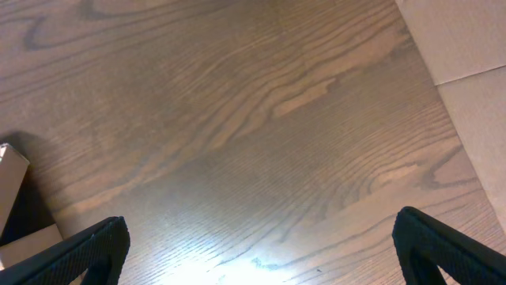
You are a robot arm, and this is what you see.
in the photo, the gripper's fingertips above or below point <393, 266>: Above.
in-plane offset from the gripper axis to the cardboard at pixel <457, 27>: 12 inches to the right / 3 inches up.
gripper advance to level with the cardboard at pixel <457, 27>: 13 inches.
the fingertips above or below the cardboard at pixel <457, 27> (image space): Below.
